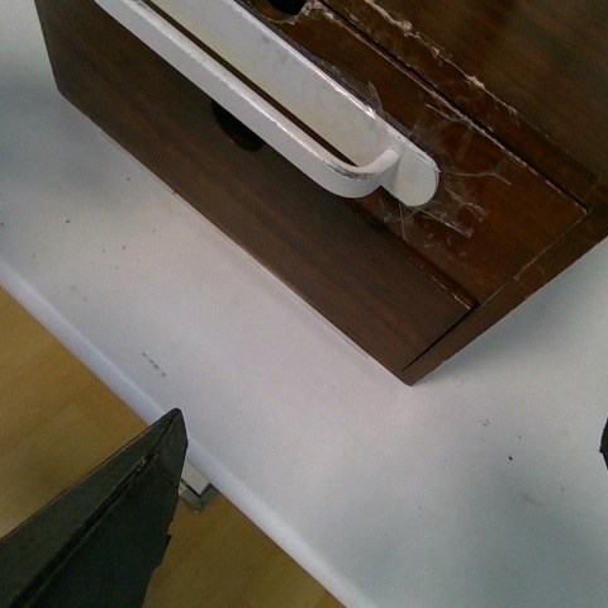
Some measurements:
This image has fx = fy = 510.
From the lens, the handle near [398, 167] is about 22 cm away.
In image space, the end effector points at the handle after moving up.
